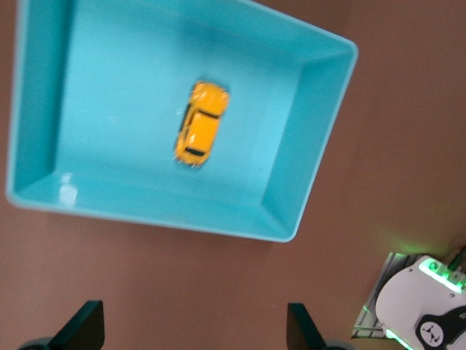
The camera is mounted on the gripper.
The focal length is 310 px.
Q: Planning a pinch grasp on the car: how wide is it? Roughly is fine.
A: About 45 mm
Q: What's the overall length of the car? Roughly is fine.
A: About 106 mm
Q: camera to the bin distance pls
Roughly is fine.
A: About 381 mm
